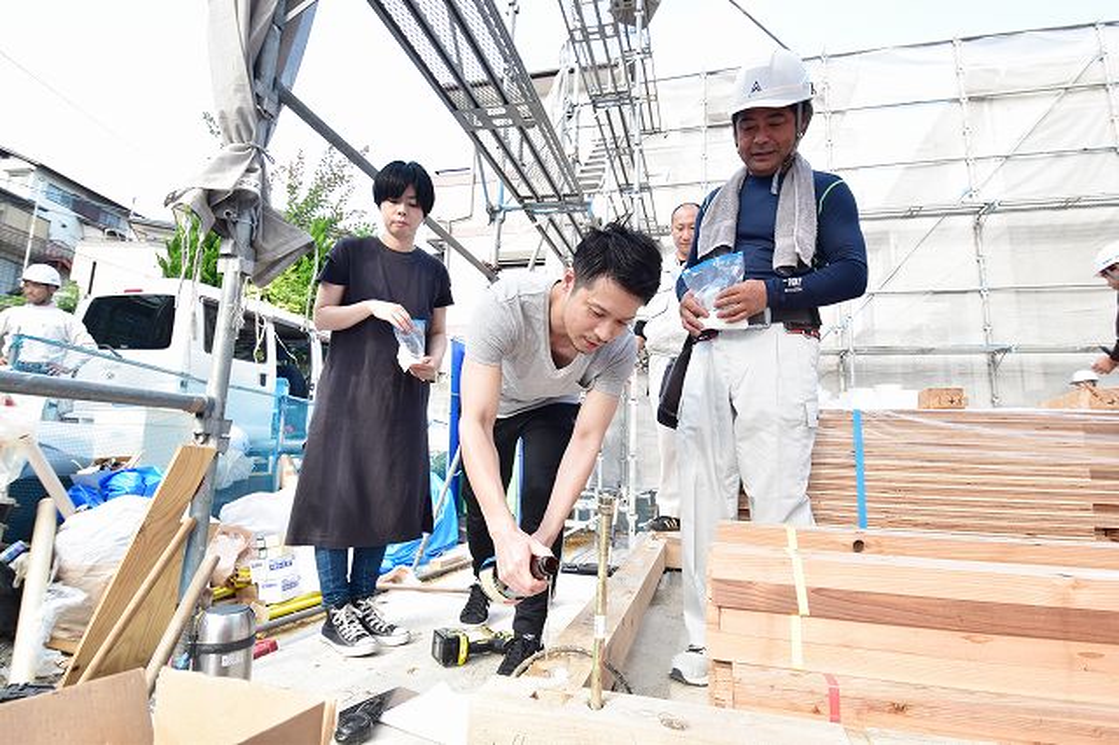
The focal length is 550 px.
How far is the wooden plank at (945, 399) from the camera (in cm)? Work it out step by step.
Edges: (917, 399), (966, 398)
Physical span: about 25.4 cm
Apparent span = sqrt((966 - 917)^2 + (399 - 398)^2) = 49 px
Distance = focal length * physical span / apparent span = 550 * 25.4 / 49 = 285.1 cm
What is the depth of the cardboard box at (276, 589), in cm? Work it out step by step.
Edges: (257, 593), (300, 586)
Physical span: about 17.8 cm
Apparent span = sqrt((300 - 257)^2 + (593 - 586)^2) = 44 px
Distance = focal length * physical span / apparent span = 550 * 17.8 / 44 = 222.5 cm
